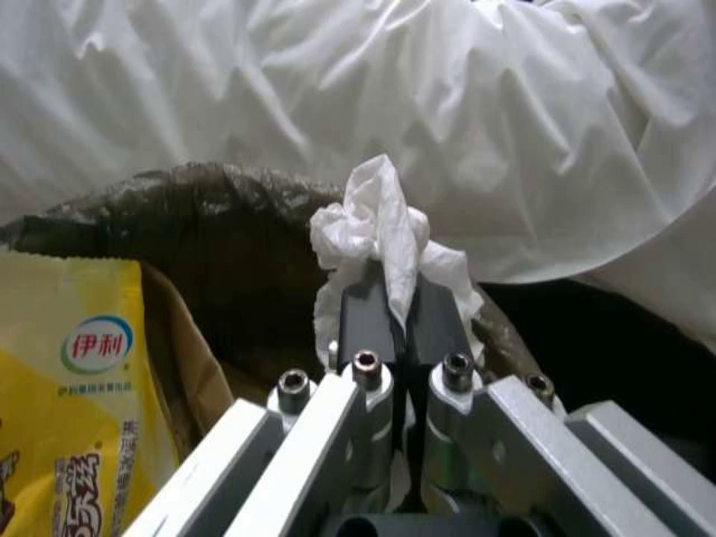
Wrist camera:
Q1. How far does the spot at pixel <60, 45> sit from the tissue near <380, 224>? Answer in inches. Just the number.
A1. 12.0

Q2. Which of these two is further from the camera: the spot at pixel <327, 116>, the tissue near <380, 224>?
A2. spot at pixel <327, 116>

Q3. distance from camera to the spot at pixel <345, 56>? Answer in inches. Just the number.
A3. 11.2

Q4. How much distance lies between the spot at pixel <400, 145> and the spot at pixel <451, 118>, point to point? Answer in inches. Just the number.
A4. 1.9

